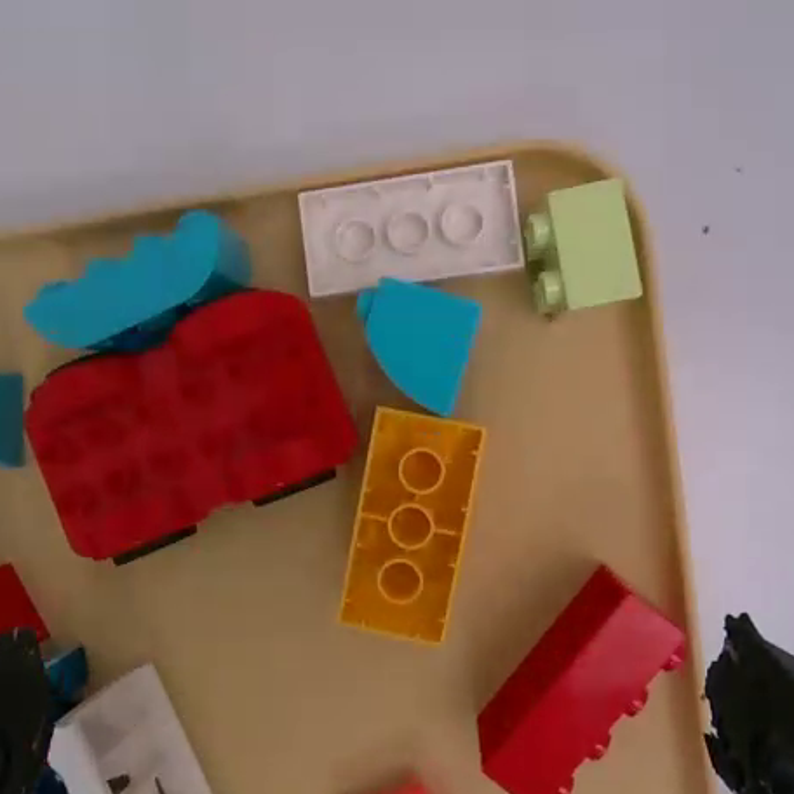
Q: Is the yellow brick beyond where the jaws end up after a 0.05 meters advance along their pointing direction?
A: yes
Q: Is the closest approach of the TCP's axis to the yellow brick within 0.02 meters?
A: no
